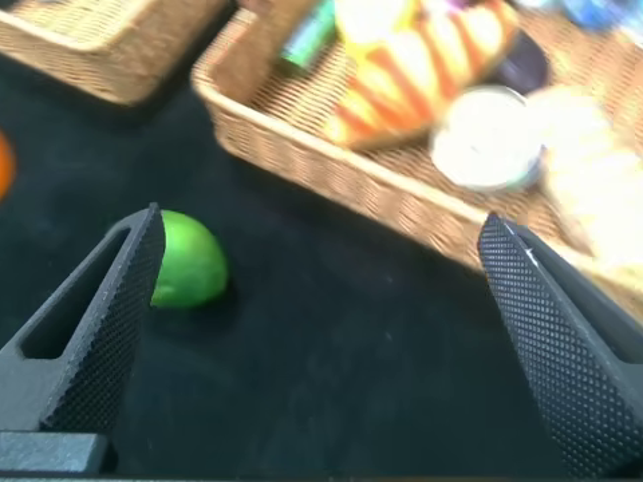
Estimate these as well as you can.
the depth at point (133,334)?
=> 0.101 meters
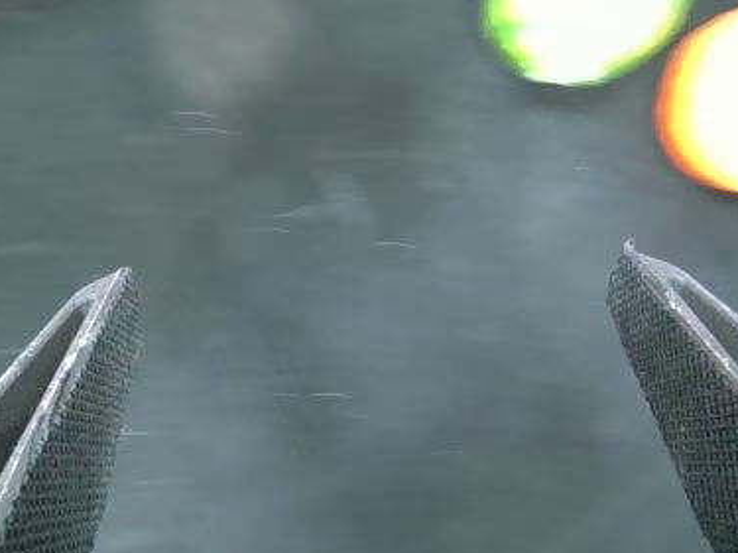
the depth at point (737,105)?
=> 0.262 meters
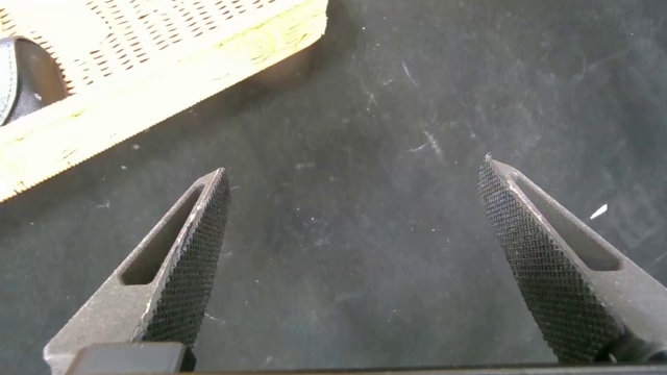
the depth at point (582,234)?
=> 0.084 meters
